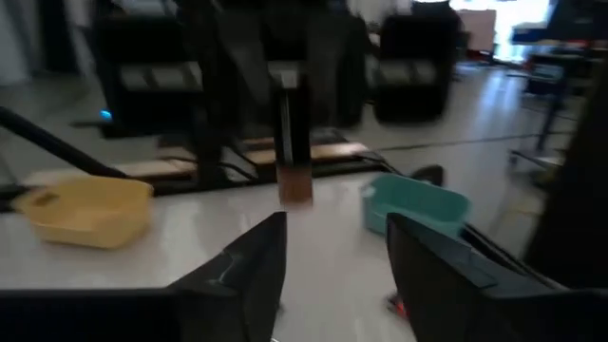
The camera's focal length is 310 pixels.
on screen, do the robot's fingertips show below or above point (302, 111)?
Below

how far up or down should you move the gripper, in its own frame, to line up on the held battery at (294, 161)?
Up 2.2 cm

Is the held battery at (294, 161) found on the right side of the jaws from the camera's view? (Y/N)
N

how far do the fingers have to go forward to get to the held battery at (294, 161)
Approximately 0.5 cm

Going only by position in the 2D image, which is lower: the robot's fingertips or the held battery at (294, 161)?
The robot's fingertips

